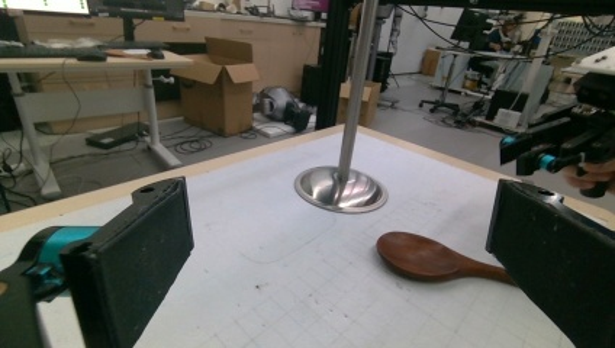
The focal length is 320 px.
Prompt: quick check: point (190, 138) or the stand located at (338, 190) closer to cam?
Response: the stand located at (338, 190)

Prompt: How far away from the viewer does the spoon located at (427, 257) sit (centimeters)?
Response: approx. 35.5 centimeters

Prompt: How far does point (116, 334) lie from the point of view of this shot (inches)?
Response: approx. 2.4 inches

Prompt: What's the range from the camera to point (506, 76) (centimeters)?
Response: approx. 350.1 centimeters

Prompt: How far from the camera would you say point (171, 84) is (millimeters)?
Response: approx. 2480 millimeters

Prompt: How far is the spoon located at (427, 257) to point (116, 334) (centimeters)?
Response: approx. 34.6 centimeters

